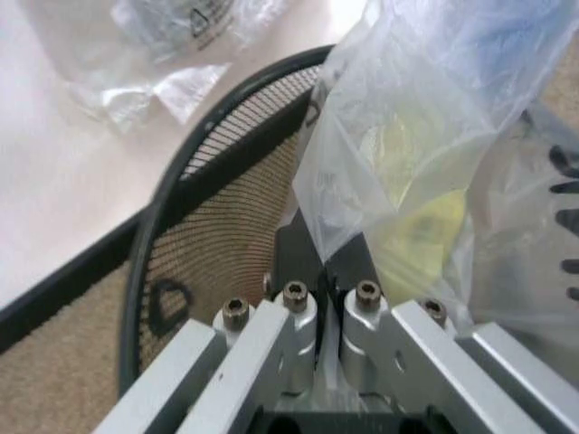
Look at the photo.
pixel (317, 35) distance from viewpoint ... 43.4 cm.
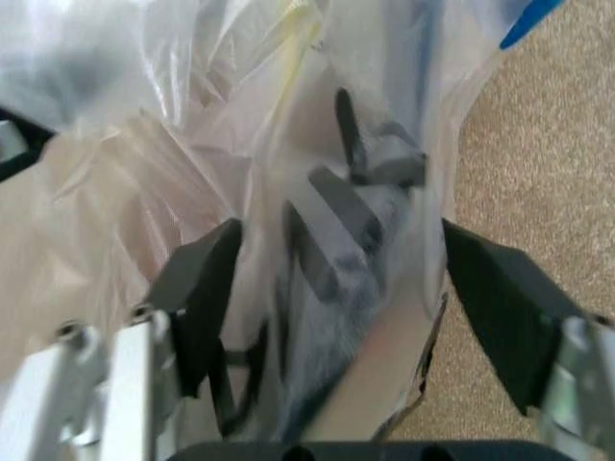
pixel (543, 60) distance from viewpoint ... 30.1 cm.
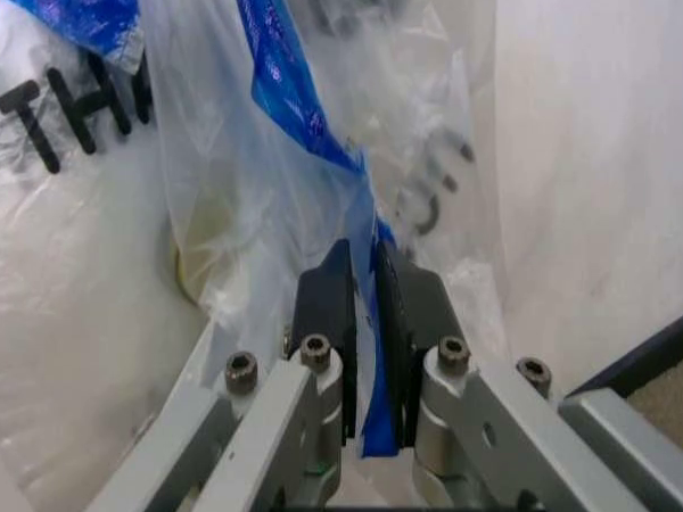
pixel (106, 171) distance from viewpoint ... 17.6 cm.
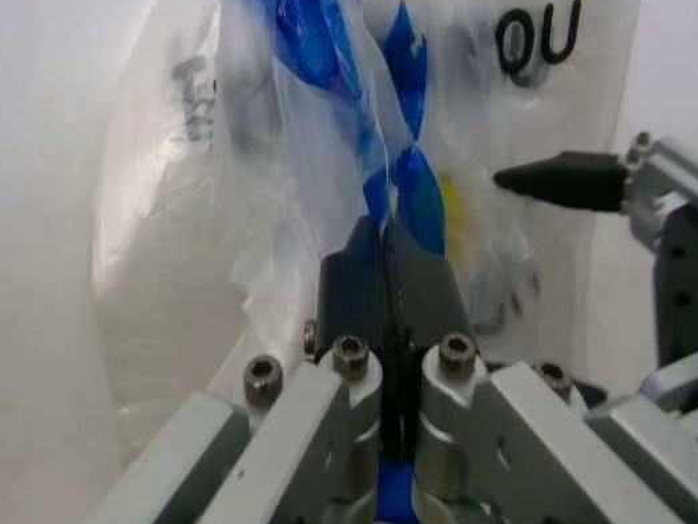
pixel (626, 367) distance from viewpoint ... 43.0 cm.
